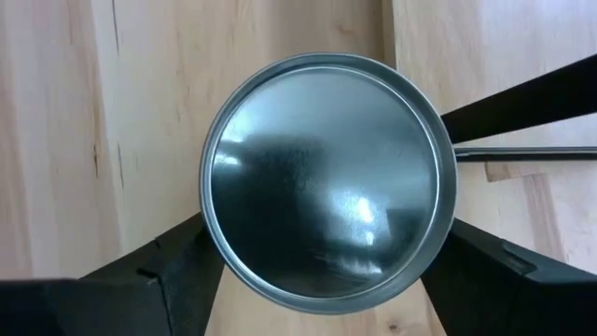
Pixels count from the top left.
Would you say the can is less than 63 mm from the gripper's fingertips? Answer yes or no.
Yes

